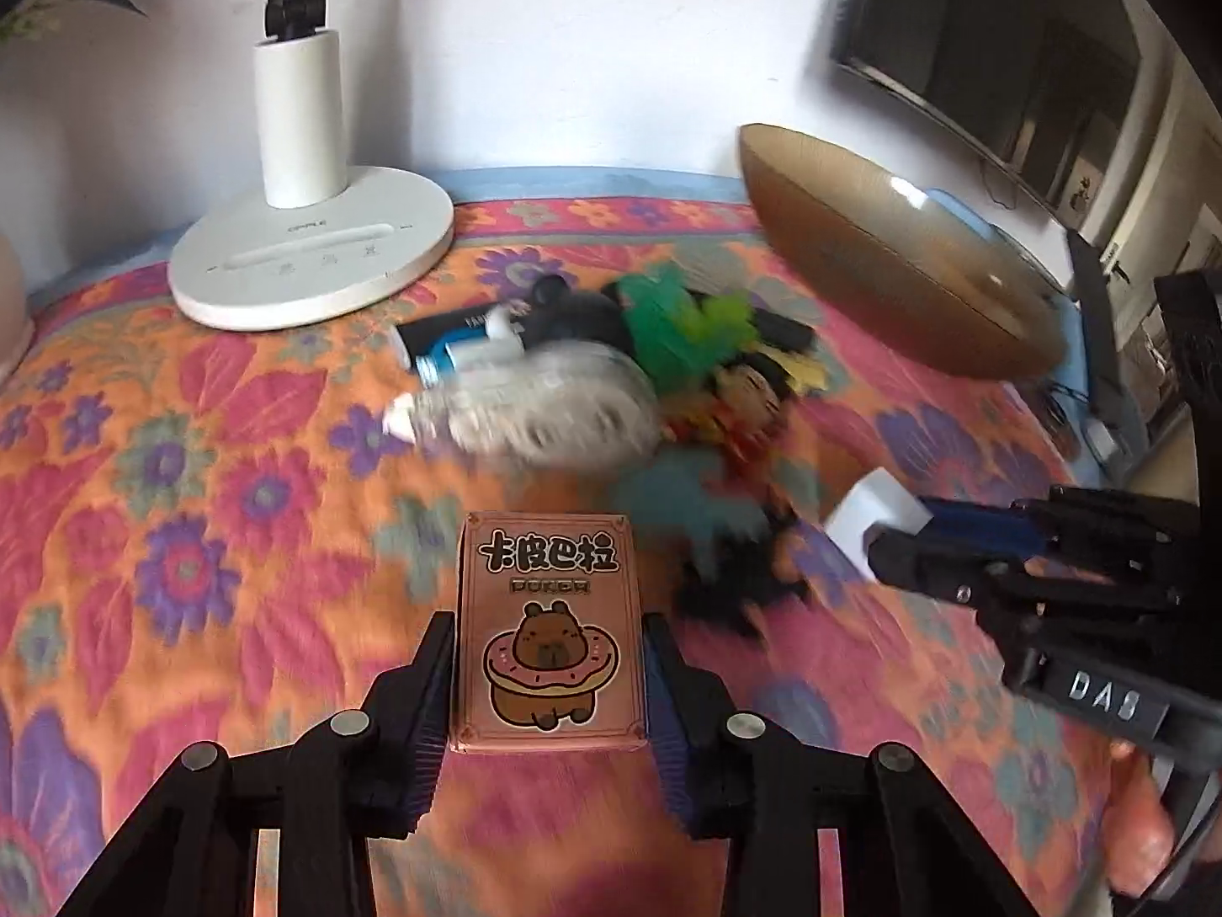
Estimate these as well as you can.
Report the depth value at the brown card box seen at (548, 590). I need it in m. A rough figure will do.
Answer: 0.11 m
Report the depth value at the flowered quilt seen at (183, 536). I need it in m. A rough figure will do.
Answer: 0.14 m
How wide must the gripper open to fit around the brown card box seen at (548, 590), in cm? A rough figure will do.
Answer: 4 cm
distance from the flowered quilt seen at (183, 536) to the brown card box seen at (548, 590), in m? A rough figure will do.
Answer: 0.12 m
